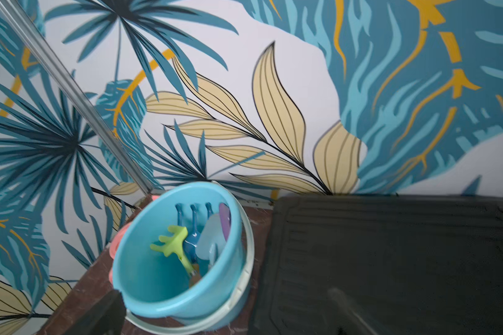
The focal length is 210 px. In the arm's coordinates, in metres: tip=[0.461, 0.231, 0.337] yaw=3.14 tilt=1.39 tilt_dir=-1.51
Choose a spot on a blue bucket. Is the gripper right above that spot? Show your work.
Blue bucket: at (151, 278)
Going straight down, the gripper lands: below the picture
Offset right in the picture ~ -0.213 m
Offset up in the picture ~ 0.154 m
Picture right, in the arm's axes = (cos(yaw), sin(yaw)) = (cos(3.14), sin(3.14)) = (-1.000, 0.002)
Picture up, in the arm's axes = (-sin(yaw), cos(yaw)) = (-0.002, -1.000)
Move = offset right * picture right + offset up * picture up = -0.213 * (-1.000, 0.002) + 0.154 * (-0.002, -1.000) = (0.213, -0.154) m
Target = tip + move = (0.461, 0.231) + (0.213, -0.154) = (0.674, 0.077) m
Length of the move = sqrt(0.213**2 + (-0.154)**2) = 0.263 m
Lined up (within 0.02 m)? 0.263 >= 0.02, so no
